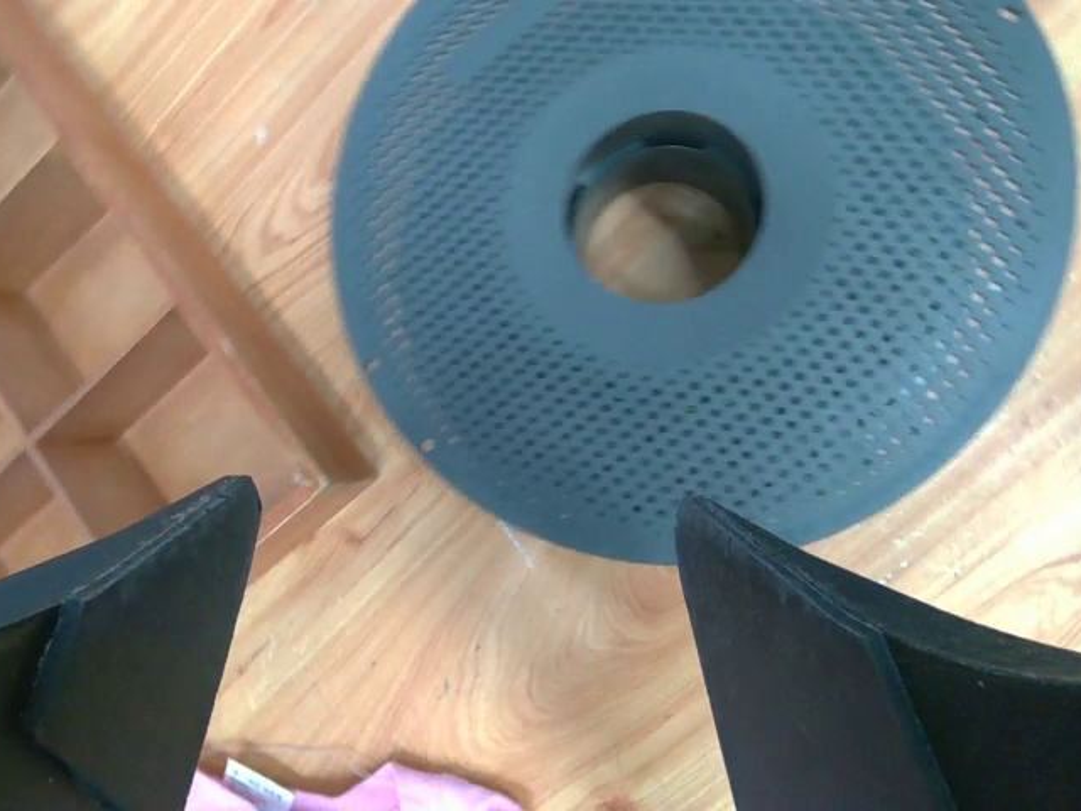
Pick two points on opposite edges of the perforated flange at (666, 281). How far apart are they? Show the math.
True size ≈ 19.1 cm
Edges: (338, 281), (1061, 281)
Apparent size = 1061 - 338 = 723 px
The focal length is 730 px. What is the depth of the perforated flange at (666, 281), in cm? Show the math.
Distance = focal length · true size / apparent size = 730 · 19.1 / 723 = 19.3 cm
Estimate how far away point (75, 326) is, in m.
0.33
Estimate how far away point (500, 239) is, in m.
0.21
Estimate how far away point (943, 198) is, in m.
0.18
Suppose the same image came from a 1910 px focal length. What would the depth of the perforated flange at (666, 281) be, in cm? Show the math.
Distance = focal length · true size / apparent size = 1910 · 19.1 / 723 = 50.5 cm
